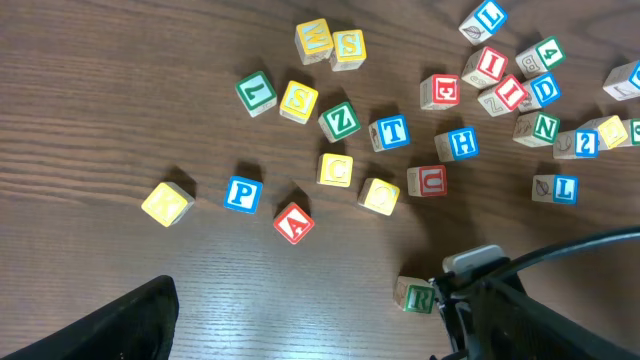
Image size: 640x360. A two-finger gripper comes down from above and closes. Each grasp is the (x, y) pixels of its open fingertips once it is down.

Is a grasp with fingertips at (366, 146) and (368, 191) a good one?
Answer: No

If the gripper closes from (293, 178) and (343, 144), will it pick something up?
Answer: No

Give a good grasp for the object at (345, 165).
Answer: [[307, 169], [356, 172]]

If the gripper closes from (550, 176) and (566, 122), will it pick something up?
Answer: No

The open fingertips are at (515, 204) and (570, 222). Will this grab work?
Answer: No

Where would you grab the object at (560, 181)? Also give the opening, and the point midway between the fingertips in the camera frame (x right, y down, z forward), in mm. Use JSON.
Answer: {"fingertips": [[540, 217], [557, 162]], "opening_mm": 69, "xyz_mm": [267, 11, 379]}

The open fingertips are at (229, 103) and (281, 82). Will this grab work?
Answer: Yes

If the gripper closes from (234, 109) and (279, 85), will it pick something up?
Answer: Yes

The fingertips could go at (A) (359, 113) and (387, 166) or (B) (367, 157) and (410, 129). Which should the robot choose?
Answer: B

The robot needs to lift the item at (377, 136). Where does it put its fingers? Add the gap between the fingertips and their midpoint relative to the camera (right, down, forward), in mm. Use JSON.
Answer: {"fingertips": [[373, 101], [398, 168]], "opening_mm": 77, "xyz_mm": [68, -49, 351]}

